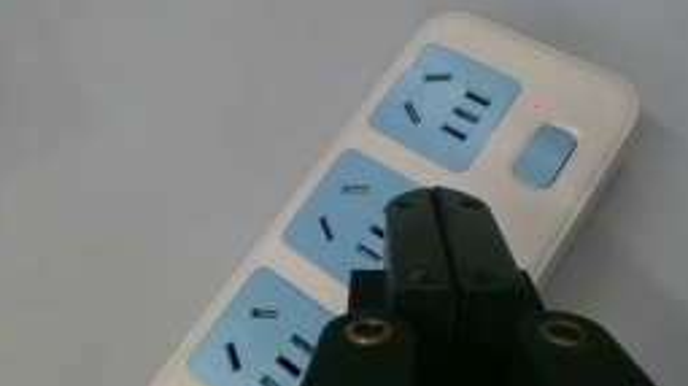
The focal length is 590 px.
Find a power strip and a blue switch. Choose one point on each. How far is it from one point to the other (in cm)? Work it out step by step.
Power strip: at (341, 211), depth ≈ 16.4 cm
Blue switch: at (540, 155), depth ≈ 15.8 cm
Gap in the image plane ≈ 5.6 cm
Depth gap = 16.4 - 15.8 = 0.6 cm
Straight-line distance = sqrt(gap in the image plane^2 + depth gap^2) = sqrt(5.6^2 + 0.6^2) = 5.6 cm
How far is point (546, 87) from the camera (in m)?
0.166
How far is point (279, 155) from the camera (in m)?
0.211
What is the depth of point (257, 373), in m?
0.151
